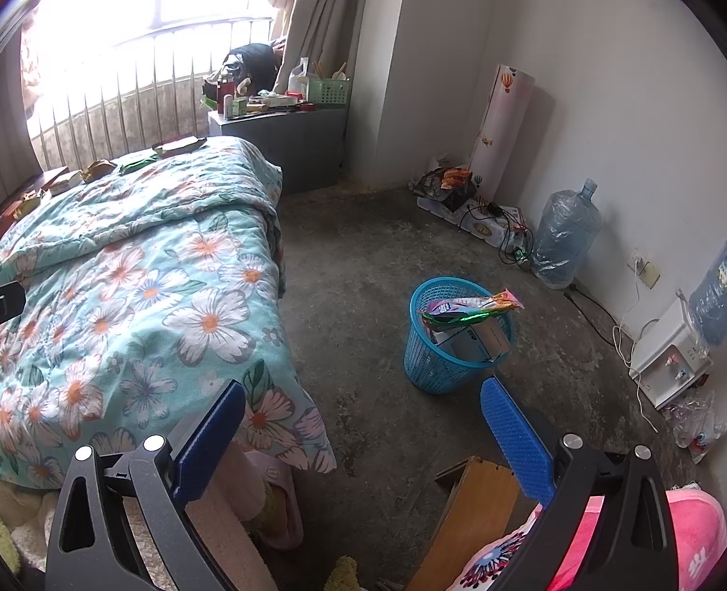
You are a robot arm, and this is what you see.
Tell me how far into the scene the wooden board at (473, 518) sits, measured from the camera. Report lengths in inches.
15.0

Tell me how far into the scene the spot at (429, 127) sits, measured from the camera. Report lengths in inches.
51.6

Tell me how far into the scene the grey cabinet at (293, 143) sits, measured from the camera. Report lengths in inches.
44.1

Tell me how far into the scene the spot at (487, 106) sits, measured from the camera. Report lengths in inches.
42.2

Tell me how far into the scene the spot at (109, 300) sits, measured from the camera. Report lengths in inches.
7.9

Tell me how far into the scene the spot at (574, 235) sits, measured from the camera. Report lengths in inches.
37.8

